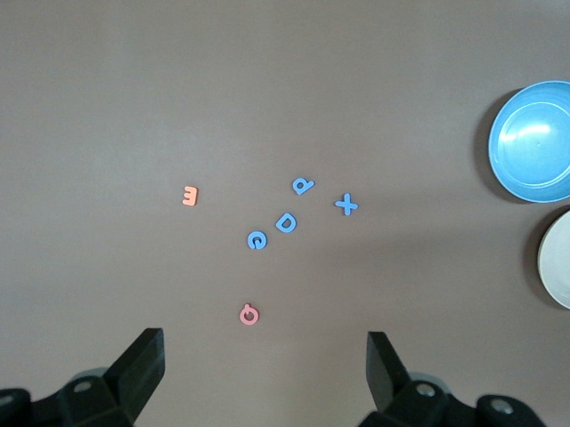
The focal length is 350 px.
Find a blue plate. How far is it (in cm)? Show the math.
Location: (529, 138)
Opposite edges: (529, 86), (529, 200)
Size in the image = 200 - 86 = 114 px
Actual size ≈ 18.8 cm
Depth = focal length × actual size / size in the image = 350 × 18.8 / 114 = 57.7 cm
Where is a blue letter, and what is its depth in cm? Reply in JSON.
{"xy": [288, 217], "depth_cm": 60.3}
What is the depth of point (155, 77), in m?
0.576
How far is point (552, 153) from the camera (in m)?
0.585
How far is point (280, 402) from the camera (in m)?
0.648
